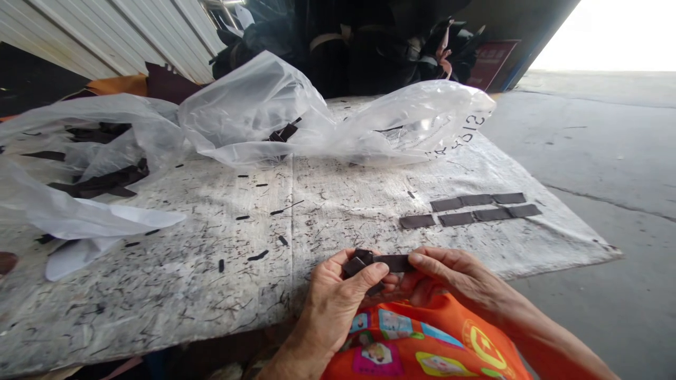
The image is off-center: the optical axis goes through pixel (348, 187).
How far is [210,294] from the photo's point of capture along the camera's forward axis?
0.200 meters

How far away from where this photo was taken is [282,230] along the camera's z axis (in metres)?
0.251

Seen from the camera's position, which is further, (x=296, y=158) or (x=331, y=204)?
(x=296, y=158)

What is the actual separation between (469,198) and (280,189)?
0.329m

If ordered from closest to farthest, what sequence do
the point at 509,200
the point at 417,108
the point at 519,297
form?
1. the point at 519,297
2. the point at 417,108
3. the point at 509,200

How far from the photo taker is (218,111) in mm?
237

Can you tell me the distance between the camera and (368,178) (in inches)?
12.13

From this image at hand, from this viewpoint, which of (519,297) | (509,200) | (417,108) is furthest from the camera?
(509,200)

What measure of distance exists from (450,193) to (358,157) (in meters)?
0.185

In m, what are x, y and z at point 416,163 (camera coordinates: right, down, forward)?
(0.137, -0.064, 0.332)

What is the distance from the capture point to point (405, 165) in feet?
1.078

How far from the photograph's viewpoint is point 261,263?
8.79 inches

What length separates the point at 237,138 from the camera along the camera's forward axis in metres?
0.301

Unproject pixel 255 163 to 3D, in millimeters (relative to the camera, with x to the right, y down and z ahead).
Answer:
(-170, -60, 302)

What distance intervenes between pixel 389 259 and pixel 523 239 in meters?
0.220

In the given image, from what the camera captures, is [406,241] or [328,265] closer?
[328,265]

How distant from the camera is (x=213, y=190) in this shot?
0.294m

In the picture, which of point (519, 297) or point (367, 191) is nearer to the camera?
point (519, 297)

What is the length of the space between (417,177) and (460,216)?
10.8 centimetres

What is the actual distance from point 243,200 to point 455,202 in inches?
14.00

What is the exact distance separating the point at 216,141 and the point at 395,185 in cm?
32.0

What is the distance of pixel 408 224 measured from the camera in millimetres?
253

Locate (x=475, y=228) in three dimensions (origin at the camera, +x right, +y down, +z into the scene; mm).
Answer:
(197, 82, 254)
